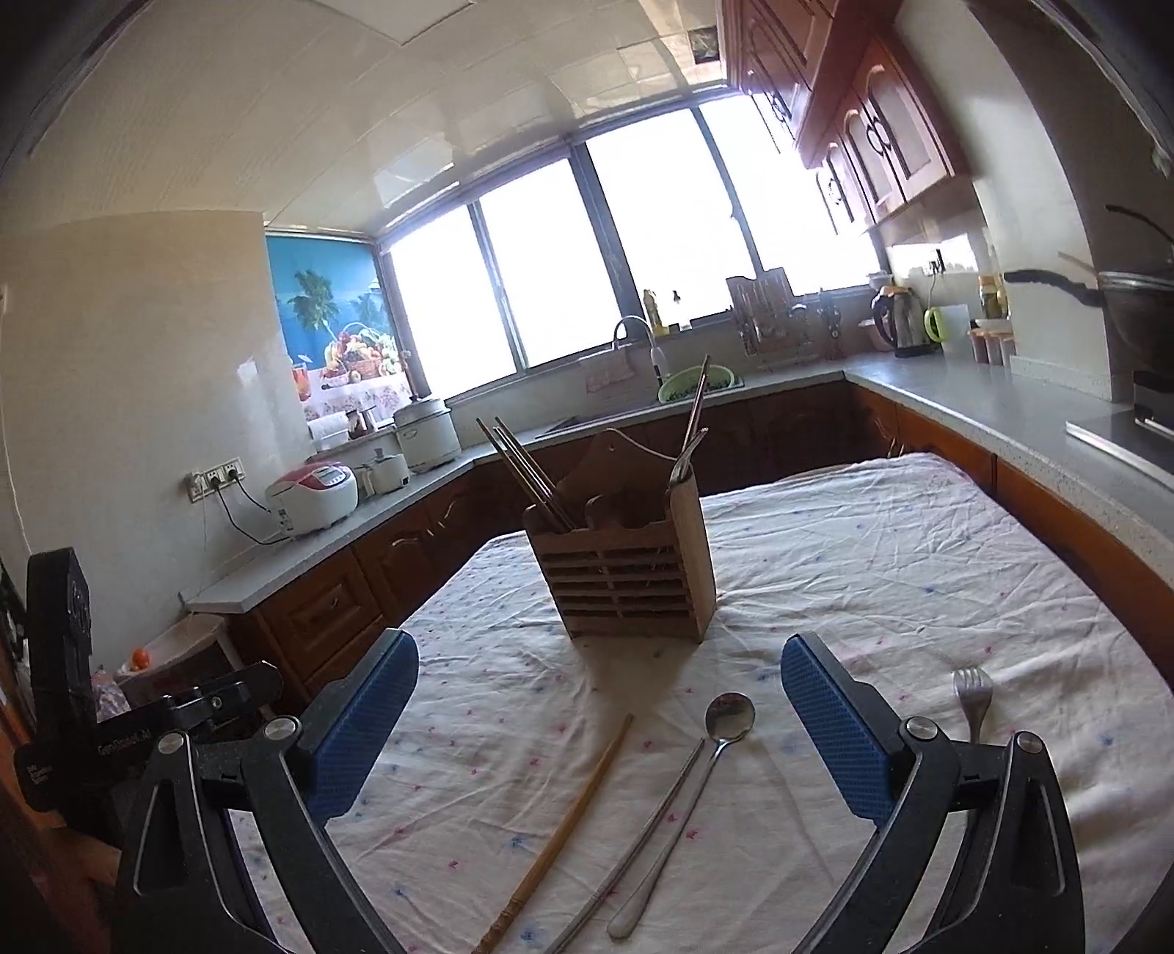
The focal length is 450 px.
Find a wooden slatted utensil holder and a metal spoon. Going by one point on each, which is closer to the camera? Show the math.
Wooden slatted utensil holder: at (633, 574), depth ~ 38.7 cm
Metal spoon: at (731, 713), depth ~ 27.2 cm
Depths: 27.2 < 38.7
Closer to the camera: metal spoon
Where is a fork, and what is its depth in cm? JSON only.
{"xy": [968, 677], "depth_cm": 21.5}
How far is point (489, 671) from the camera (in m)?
0.42
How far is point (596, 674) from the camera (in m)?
0.38
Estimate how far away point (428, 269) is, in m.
2.35
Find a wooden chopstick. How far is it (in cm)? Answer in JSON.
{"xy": [572, 816], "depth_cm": 23.5}
